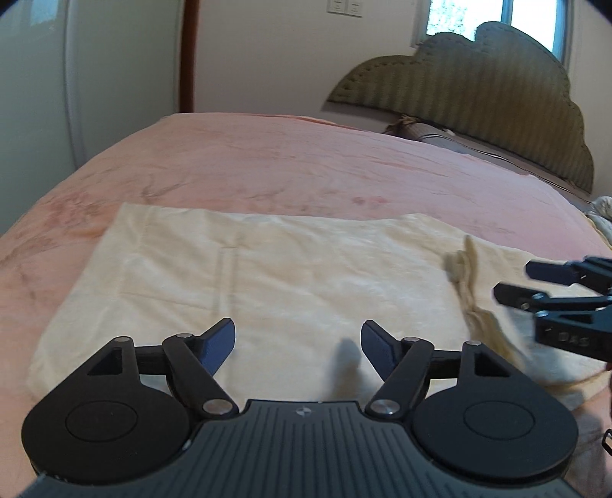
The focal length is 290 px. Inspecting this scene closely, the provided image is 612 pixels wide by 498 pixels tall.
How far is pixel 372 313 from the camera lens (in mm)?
204

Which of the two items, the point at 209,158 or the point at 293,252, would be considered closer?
the point at 293,252

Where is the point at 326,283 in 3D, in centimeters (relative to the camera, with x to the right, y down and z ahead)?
(1.9, 1.9, 22.0)

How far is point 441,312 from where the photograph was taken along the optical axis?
0.219m

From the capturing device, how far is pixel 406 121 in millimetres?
1238

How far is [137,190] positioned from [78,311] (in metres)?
0.210

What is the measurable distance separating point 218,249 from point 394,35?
1.525 meters

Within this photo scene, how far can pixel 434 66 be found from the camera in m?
1.116

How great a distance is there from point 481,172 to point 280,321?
67.5cm

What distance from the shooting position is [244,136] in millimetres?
529

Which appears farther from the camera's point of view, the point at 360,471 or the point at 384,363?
the point at 384,363

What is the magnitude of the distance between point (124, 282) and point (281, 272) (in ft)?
0.415

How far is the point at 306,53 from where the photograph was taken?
1191mm

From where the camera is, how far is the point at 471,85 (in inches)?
44.41

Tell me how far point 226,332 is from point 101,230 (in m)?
0.216

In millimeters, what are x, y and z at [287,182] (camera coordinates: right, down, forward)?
(-20, -106, 386)

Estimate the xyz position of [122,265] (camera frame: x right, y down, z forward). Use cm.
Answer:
(-14.7, 0.5, 20.4)

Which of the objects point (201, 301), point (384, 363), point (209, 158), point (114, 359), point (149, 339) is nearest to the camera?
point (114, 359)

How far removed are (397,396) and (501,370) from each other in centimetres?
4.1

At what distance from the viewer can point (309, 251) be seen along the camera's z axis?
0.241 metres

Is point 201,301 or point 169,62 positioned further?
point 169,62

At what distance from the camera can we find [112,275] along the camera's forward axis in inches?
7.72

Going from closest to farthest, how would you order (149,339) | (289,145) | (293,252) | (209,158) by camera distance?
1. (149,339)
2. (293,252)
3. (209,158)
4. (289,145)
